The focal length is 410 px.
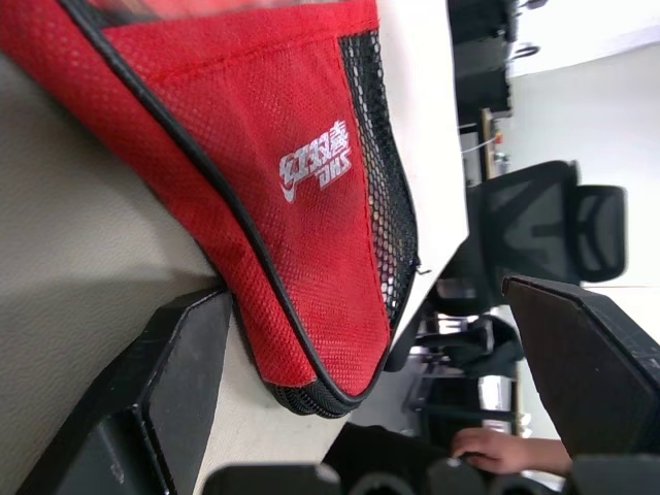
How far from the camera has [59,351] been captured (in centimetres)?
7.1

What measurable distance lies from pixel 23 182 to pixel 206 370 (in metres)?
0.05

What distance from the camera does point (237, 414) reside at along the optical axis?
11.0 centimetres

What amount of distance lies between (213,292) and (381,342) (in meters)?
0.10

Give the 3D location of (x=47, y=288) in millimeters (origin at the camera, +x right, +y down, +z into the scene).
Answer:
(-48, 6, 69)

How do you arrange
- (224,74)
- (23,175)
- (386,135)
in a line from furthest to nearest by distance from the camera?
1. (386,135)
2. (224,74)
3. (23,175)

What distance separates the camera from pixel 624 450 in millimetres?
63

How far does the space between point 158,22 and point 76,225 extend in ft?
0.13

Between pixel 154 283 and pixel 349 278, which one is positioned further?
pixel 349 278

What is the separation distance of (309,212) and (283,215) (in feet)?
0.05

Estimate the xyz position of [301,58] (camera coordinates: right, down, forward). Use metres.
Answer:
(-0.008, -0.055, 0.116)

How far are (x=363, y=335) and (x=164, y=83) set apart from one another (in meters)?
0.11

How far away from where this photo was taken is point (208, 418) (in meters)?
0.08

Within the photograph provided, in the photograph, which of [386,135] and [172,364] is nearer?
[172,364]

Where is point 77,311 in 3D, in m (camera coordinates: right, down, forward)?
(-0.046, 0.011, 0.074)

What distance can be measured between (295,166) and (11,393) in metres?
0.08

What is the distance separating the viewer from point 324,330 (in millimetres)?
124

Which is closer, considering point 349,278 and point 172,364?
point 172,364

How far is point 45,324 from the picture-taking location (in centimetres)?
6.9

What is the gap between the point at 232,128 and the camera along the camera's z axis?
85mm

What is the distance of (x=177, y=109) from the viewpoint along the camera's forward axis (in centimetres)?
7.3

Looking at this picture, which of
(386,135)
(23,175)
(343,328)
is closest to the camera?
(23,175)

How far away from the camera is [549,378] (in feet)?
0.28
